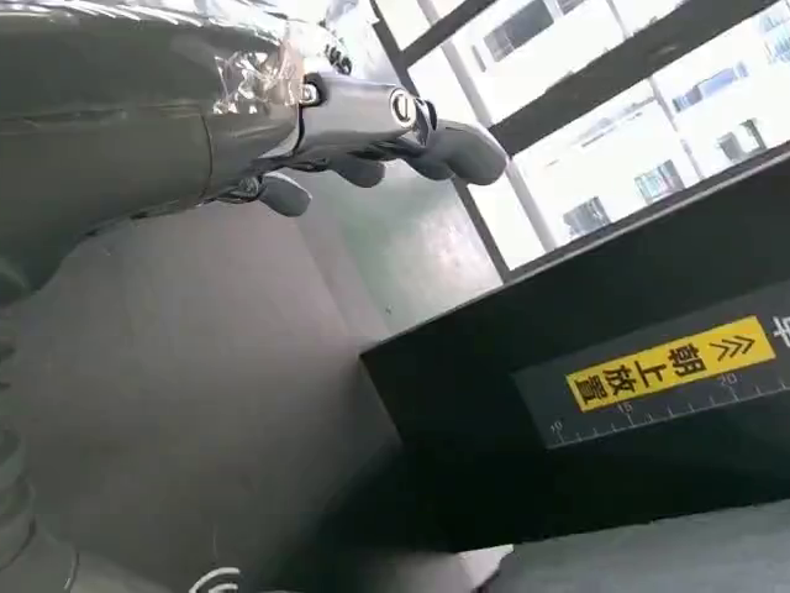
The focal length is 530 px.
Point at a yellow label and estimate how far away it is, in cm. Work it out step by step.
Position in the image: (731, 346)
Endpoints: (664, 343), (677, 386)
Apparent span = sqrt((677 - 664)^2 + (386 - 343)^2) = 45 px
Real span ≈ 2.2 cm
Depth = focal length * real span / apparent span = 530 * 2.2 / 45 = 25.9 cm
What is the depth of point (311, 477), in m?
0.273
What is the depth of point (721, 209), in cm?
23.3
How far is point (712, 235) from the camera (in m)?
0.236
